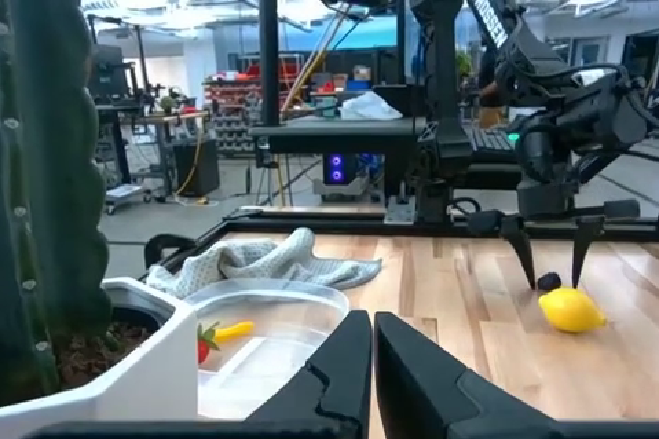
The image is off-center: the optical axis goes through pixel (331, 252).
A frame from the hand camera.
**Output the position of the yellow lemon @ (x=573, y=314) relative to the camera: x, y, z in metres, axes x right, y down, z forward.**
(0.256, 0.066, 0.469)

